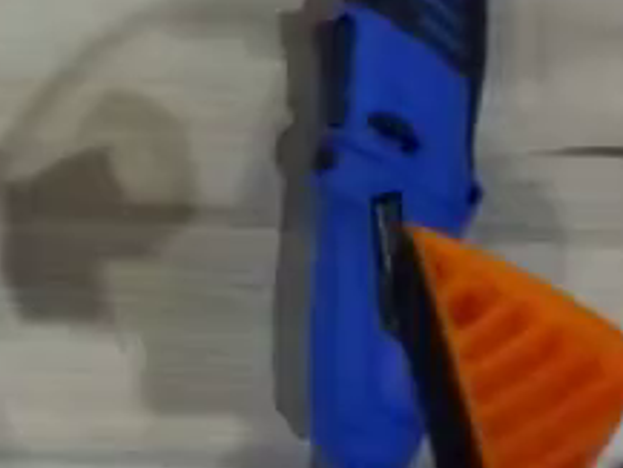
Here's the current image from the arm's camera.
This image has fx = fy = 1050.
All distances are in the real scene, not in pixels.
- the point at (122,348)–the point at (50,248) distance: 4 cm
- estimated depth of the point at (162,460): 38 cm
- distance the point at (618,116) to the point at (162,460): 20 cm
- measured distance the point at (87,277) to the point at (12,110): 6 cm
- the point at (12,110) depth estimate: 36 cm
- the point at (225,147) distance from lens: 37 cm
